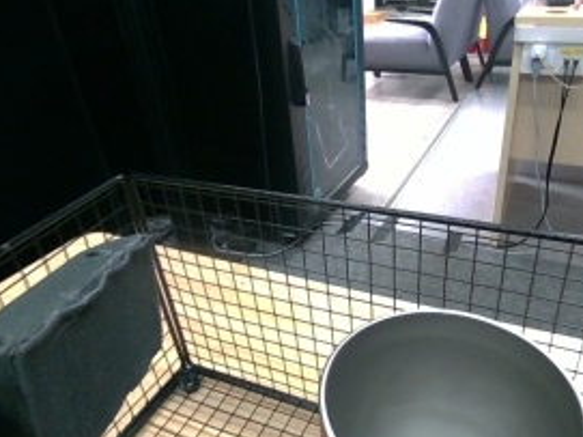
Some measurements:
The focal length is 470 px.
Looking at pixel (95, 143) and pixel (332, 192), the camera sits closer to pixel (95, 143).
